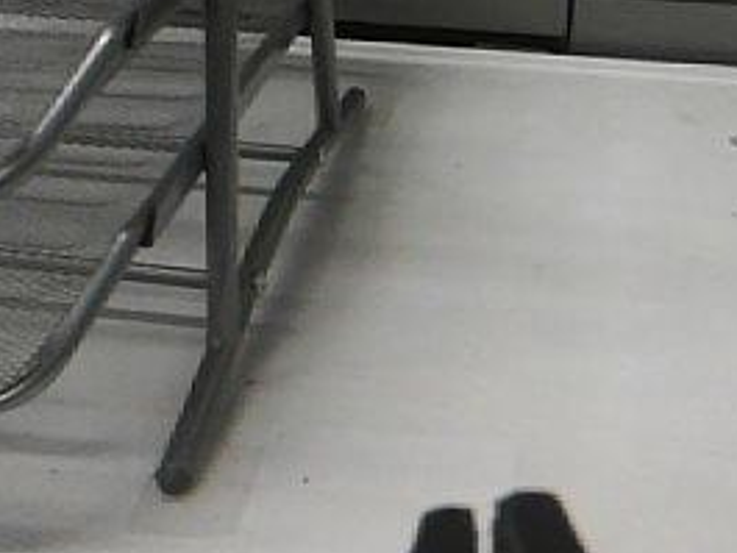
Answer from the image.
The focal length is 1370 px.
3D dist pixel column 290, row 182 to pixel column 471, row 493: 171 mm
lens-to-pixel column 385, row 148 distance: 589 mm
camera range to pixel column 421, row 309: 480 mm
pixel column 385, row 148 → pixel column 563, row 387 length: 185 mm
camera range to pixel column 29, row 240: 498 mm
